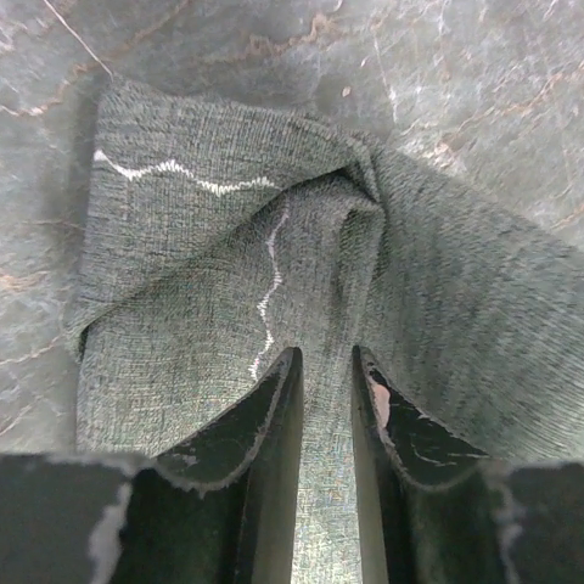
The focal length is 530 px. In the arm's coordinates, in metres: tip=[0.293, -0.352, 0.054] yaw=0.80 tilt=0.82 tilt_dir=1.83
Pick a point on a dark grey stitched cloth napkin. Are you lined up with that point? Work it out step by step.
Dark grey stitched cloth napkin: pixel (282, 237)
Spot straight below the gripper: (281, 333)
Error right in the image ≈ -0.002 m
Error up in the image ≈ 0.033 m
Image right, in the arm's axes = (cos(yaw), sin(yaw)) = (cos(0.80), sin(0.80)) = (0.697, 0.717)
Image up, in the arm's axes = (-sin(yaw), cos(yaw)) = (-0.717, 0.697)
Move = error right × image right + error up × image up = -0.002 × (0.697, 0.717) + 0.033 × (-0.717, 0.697) = (-0.025, 0.022) m
New position = tip + move = (0.293, -0.352) + (-0.025, 0.022) = (0.268, -0.330) m
Length of the move = √((-0.025)² + 0.022²) = 0.033 m
Lined up (within 0.02 m)? 0.033 ≥ 0.02, so no
